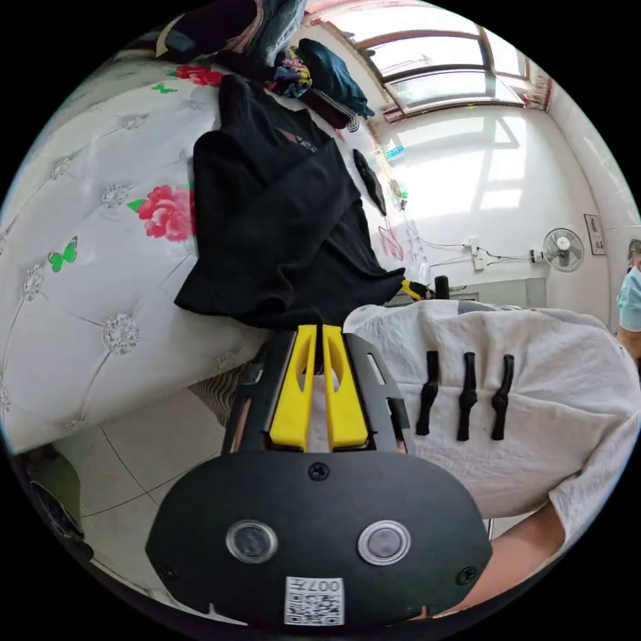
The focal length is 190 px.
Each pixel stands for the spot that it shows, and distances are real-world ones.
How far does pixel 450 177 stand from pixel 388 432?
7.826ft

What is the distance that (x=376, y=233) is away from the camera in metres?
0.709

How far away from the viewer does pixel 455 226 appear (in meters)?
1.476

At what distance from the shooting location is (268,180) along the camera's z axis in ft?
0.782

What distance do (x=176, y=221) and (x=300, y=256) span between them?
18.9 cm

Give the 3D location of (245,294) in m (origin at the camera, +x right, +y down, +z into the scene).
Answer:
(-0.091, -0.037, 0.208)

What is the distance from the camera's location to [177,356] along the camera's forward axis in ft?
0.503

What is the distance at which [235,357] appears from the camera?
215 mm

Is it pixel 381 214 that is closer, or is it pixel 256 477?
pixel 256 477

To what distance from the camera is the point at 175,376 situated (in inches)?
6.01

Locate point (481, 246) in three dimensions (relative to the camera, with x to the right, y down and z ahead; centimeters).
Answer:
(157.3, -78.4, 137.6)

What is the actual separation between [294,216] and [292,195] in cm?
4.4

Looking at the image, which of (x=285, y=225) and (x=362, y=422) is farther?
(x=285, y=225)

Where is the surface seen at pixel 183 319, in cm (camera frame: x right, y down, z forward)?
(-14.2, -0.6, 16.0)

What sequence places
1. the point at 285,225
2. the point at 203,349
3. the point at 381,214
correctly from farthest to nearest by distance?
the point at 381,214
the point at 285,225
the point at 203,349

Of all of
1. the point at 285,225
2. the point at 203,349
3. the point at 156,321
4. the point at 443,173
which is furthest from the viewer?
the point at 443,173

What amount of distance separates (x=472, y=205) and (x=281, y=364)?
2.283 m

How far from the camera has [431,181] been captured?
1.446 meters

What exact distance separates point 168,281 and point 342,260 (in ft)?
1.104

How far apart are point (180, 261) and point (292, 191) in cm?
22.6

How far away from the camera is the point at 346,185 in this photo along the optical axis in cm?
43.9

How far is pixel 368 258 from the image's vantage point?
519 millimetres

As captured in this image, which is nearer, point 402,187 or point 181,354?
point 181,354
